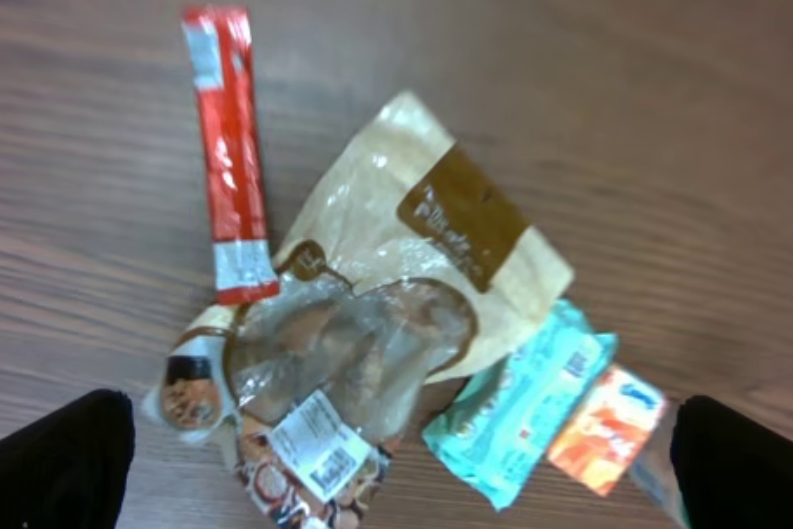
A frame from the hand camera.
| jaw alignment to the pale green wipes packet (cm; count right and up as positive) | 4.9, -18.7 |
| the red snack bar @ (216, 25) horizontal side vs hand | left |
| Own-frame vertical TCP shift toward the red snack bar | up |
| forward reach from the gripper tips to the red snack bar (cm) | 24.1 |
